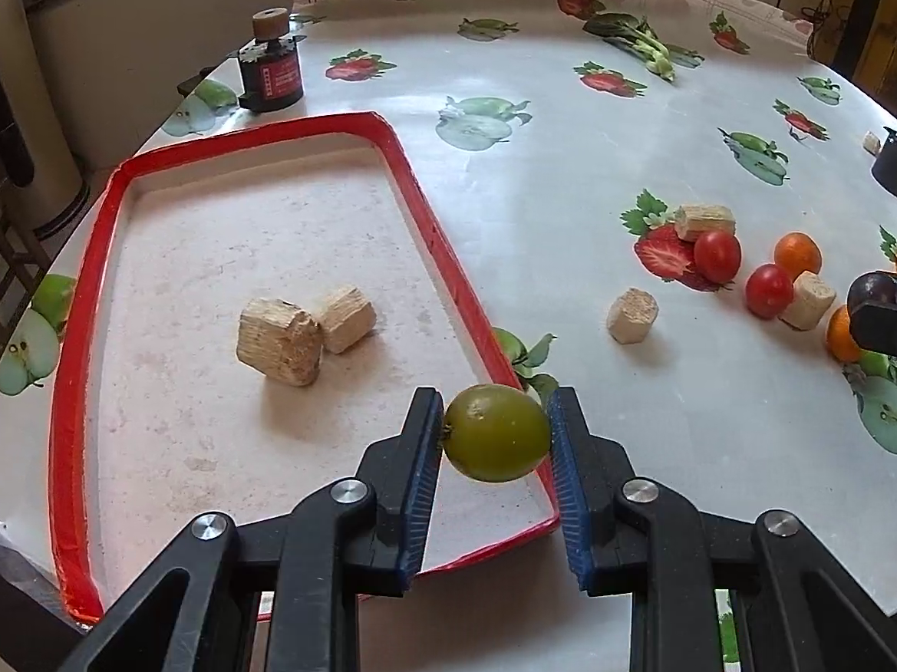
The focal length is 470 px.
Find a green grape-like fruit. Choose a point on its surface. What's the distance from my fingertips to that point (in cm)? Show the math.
Where the fingertips would meet: pixel (491, 402), depth ≈ 13.1 cm
Green grape-like fruit: pixel (497, 432), depth ≈ 10.7 cm
Forward = object depth − fingertip depth = 10.7 − 13.1 = -2.4 cm
Right of the fingertips ≈ 0.1 cm
Down from the fingertips ≈ 0.1 cm
Distance = √(forward² + right² + down²) = √((-2.4)² + 0.1² + 0.1²) = 2.4 cm
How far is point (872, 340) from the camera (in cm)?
13.5
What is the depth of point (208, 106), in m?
0.37
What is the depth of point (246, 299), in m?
0.23
